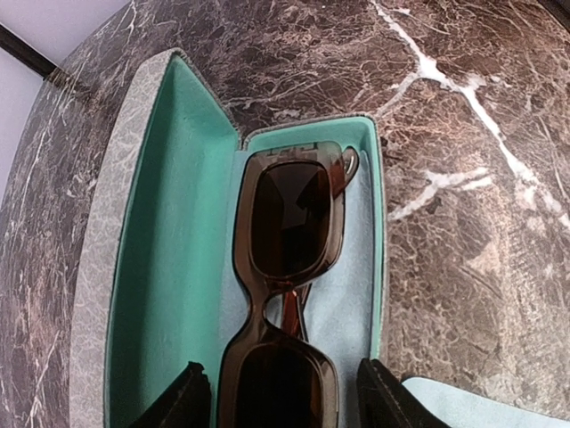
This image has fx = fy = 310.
<question>Is pixel (136, 402) at a shallower depth than pixel (289, 78)? Return a boolean.</question>
<answer>true</answer>
<question>What's the range from the camera to pixel (166, 186)? No need to be exact. Tell me briefly.</question>
<answer>The z-distance from the camera to pixel (166, 186) is 93 mm.</answer>
<question>Checking: how far is pixel (166, 186) from pixel (366, 249)? No need to be exact. Tell me briefly.</question>
<answer>A string stretched from pixel (166, 186) to pixel (366, 249) would measure 72 mm.</answer>
<question>How far off is pixel (497, 133) from whoever took this picture? No need to be exact. Tell me briefly.</question>
<answer>Pixel (497, 133) lies at roughly 115 mm from the camera.</answer>
<question>Which would the camera see as farther away: pixel (262, 107) or pixel (366, 249)? Tell me briefly.</question>
<answer>Between pixel (262, 107) and pixel (366, 249), the more distant from the lens is pixel (262, 107).</answer>
<question>how far away is pixel (297, 187) from the camera in this shot
No need to be exact. Tell me briefly.</question>
<answer>The depth of pixel (297, 187) is 121 mm.</answer>
